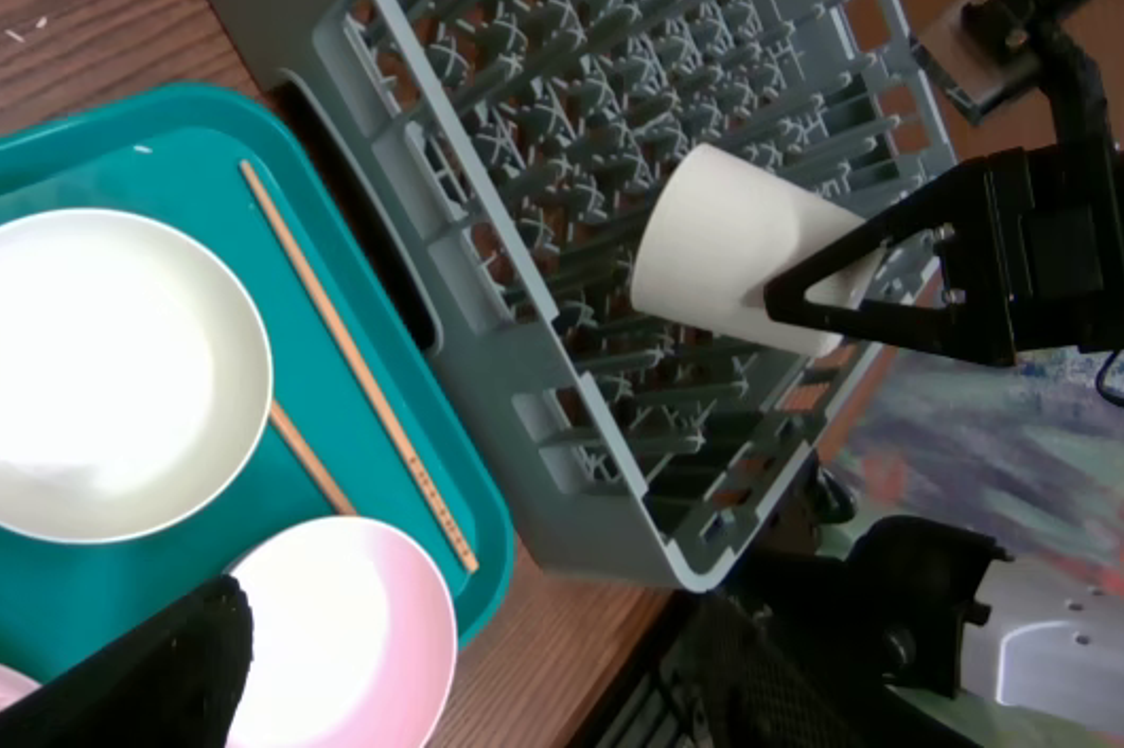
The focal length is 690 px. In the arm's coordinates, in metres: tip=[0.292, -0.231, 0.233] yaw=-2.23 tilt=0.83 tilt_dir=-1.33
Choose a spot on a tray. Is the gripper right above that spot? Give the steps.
Tray: pixel (143, 155)
Going straight down, the gripper lands at: (175, 525)
Gap right in the picture ≈ -0.017 m
Gap up in the picture ≈ 0.159 m
Picture right, in the arm's axes = (cos(yaw), sin(yaw)) = (cos(-2.23), sin(-2.23)) = (-0.612, -0.790)
Picture up, in the arm's axes = (-sin(yaw), cos(yaw)) = (0.790, -0.612)
Move = gap right × picture right + gap up × picture up = -0.017 × (-0.612, -0.790) + 0.159 × (0.790, -0.612) = (0.136, -0.084) m
Target = tip + move = (0.292, -0.231) + (0.136, -0.084) = (0.428, -0.315) m
Distance to move = √(0.136² + (-0.084)²) = 0.160 m
Lined up (within 0.02 m)? 0.160 ≥ 0.02, so no
